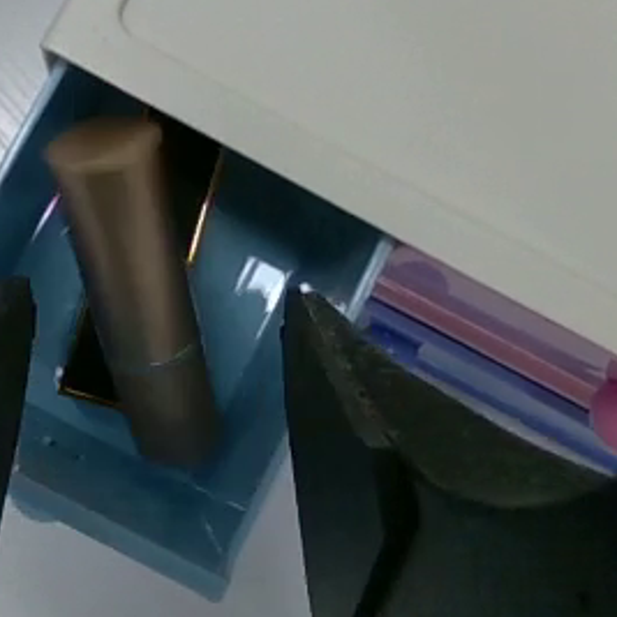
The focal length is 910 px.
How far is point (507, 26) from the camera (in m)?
0.174
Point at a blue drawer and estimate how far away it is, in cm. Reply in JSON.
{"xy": [142, 532], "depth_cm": 17.1}
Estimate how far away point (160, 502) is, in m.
0.190
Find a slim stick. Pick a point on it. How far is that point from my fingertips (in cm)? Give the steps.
Where the fingertips would meet: at (150, 306), depth ≈ 14.9 cm
Slim stick: at (132, 278), depth ≈ 17.8 cm
Ahead = object depth - fingertip depth = 17.8 - 14.9 = 2.9 cm
Right of the fingertips ≈ -0.5 cm
Down from the fingertips ≈ -0.2 cm
Total distance = √(ahead² + right² + down²) = √(2.9² + (-0.5)² + (-0.2)²) = 2.9 cm
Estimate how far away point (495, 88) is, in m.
0.172
